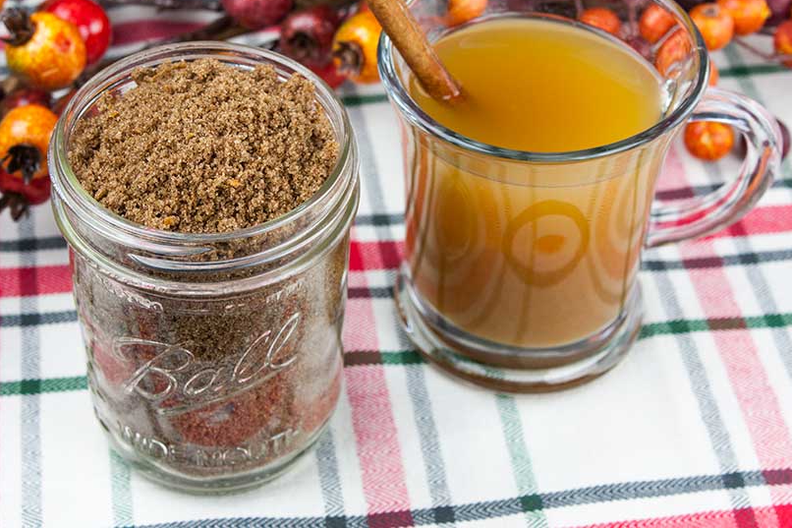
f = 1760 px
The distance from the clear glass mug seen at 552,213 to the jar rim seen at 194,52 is 5 in.
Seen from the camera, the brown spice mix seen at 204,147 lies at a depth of 19 in.
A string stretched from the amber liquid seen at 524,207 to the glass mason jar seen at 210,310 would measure 4 in.
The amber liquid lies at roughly 20 in from the camera.
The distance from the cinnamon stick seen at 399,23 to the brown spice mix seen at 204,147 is 3 in.
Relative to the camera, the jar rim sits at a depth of 20 in.
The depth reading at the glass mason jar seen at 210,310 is 19 in.
